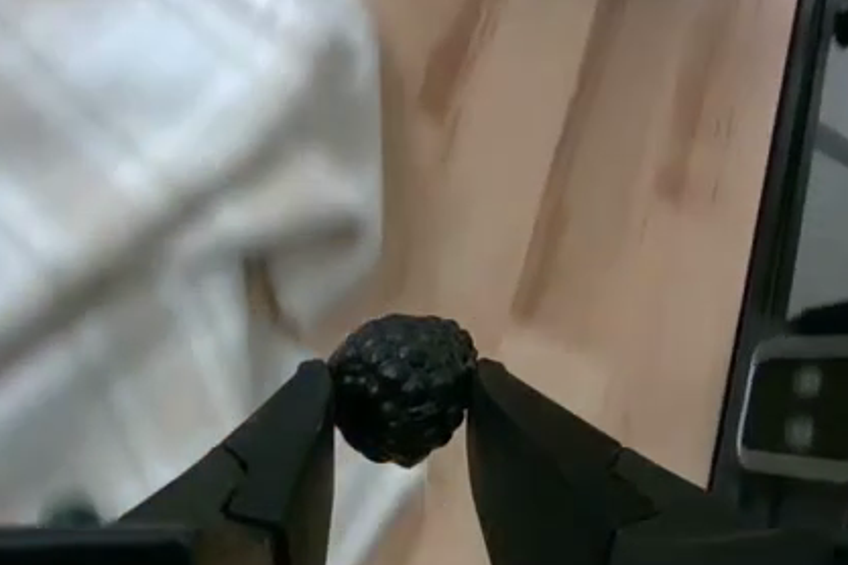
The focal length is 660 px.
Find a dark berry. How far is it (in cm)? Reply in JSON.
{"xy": [403, 387], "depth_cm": 9.8}
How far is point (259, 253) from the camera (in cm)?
19.0
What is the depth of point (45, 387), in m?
0.176
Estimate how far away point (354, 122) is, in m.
0.197
